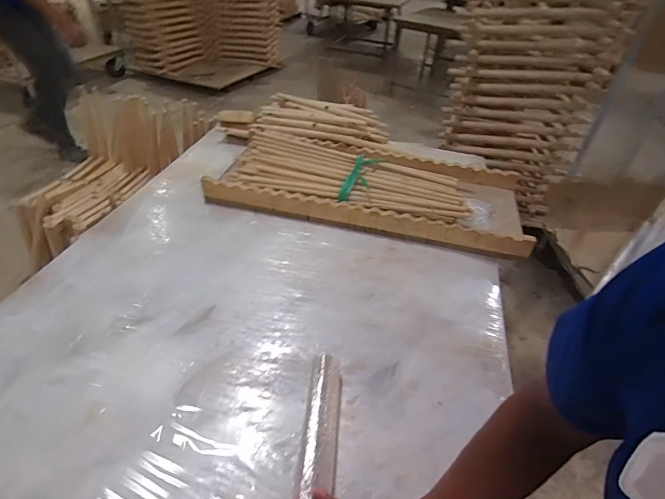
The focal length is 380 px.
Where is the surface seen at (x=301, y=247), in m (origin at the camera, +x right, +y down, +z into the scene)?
(-0.076, -0.004, 0.943)

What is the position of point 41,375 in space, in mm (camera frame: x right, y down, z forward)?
(-485, 210, 638)

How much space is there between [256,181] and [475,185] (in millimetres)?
664

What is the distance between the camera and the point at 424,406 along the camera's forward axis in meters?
0.646

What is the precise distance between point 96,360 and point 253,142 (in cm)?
74.2

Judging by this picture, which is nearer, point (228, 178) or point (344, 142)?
point (228, 178)

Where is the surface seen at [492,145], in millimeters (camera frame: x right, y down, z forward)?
(908, -590, 2120)

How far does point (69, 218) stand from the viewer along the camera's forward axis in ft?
4.810

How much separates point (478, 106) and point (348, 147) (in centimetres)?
121.1

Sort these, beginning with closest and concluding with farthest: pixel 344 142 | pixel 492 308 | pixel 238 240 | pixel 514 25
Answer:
pixel 492 308 → pixel 238 240 → pixel 344 142 → pixel 514 25

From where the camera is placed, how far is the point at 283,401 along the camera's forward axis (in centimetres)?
64.4

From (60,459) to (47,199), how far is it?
1.323 meters

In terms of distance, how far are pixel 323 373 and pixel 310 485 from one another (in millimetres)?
165

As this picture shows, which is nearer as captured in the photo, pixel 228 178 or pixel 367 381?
pixel 367 381

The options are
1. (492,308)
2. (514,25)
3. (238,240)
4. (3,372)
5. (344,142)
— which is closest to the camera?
(3,372)

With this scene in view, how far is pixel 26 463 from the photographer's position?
0.542m

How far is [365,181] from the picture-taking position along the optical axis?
103.0 centimetres

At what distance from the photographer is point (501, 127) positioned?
207.8cm

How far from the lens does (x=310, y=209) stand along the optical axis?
101.2 centimetres

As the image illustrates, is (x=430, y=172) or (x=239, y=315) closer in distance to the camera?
(x=239, y=315)

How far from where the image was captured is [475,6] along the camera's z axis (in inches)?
67.20

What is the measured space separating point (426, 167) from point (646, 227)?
1.483 meters

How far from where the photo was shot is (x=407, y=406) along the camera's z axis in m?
0.645
